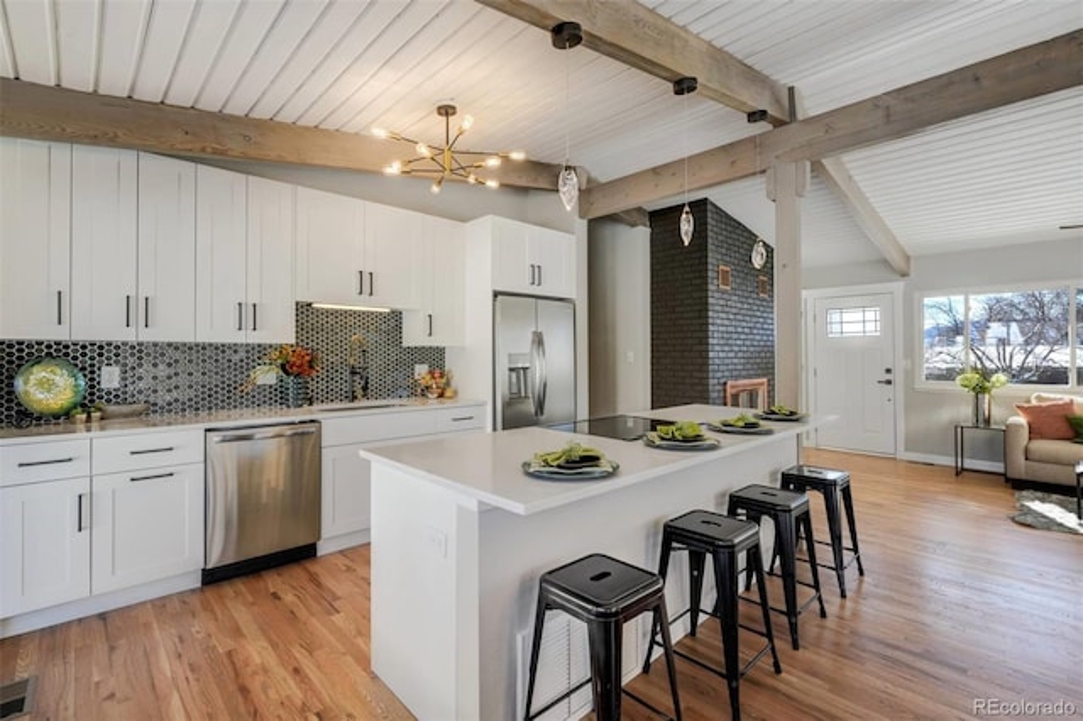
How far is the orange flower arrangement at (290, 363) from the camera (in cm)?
357.0
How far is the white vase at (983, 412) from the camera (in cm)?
556.2
